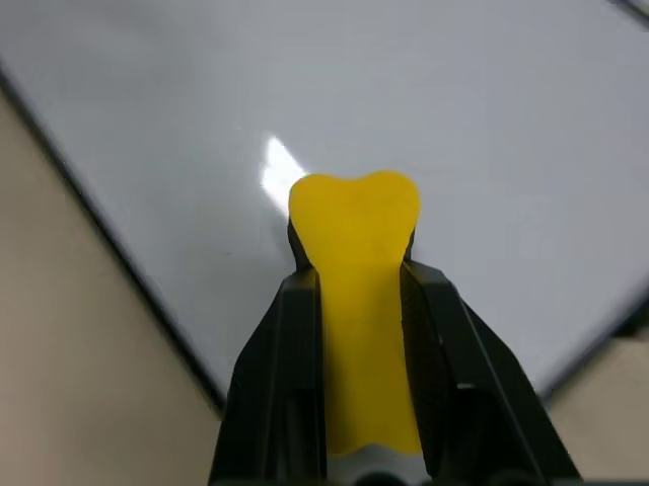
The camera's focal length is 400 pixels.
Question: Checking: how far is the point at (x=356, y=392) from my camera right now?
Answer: 8.8 centimeters

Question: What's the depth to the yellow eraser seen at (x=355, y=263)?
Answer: 9.8 centimeters

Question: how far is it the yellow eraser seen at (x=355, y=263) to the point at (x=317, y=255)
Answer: 0.9 centimeters

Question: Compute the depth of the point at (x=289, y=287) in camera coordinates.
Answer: 8.3 centimeters

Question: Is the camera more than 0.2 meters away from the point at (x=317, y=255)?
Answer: no

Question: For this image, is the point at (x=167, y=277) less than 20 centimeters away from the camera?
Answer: yes

